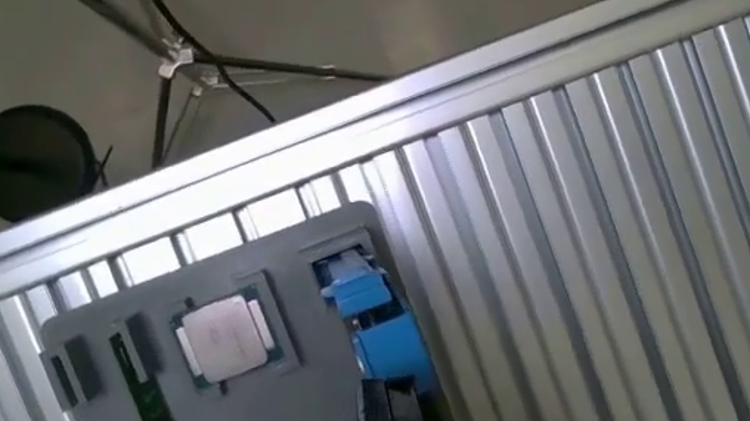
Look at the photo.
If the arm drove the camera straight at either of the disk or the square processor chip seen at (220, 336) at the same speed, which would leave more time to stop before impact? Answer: The square processor chip
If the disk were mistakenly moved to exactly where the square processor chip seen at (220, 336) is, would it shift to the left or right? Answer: Left
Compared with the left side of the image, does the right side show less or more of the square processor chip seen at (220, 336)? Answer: Less
